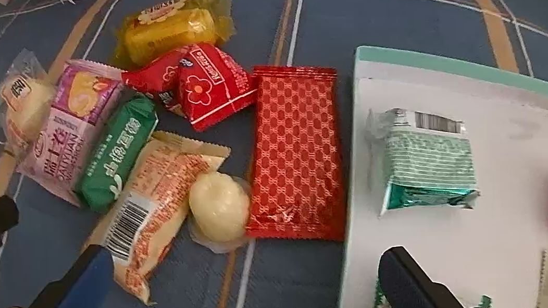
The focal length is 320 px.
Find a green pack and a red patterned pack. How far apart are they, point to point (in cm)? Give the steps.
Green pack: at (118, 154), depth ≈ 18.3 cm
Red patterned pack: at (298, 151), depth ≈ 19.4 cm
Difference across the image ≈ 10.9 cm
Depth difference = 19.4 - 18.3 = 1.1 cm
Straight-line distance = √(difference across the image² + depth difference²) = √(10.9² + 1.1²) = 11.0 cm
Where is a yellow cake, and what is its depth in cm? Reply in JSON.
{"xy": [173, 31], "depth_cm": 22.5}
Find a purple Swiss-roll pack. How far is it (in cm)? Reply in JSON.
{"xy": [71, 130], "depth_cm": 19.5}
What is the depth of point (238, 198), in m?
0.168
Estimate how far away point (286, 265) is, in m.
0.174
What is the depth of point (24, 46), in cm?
32.6
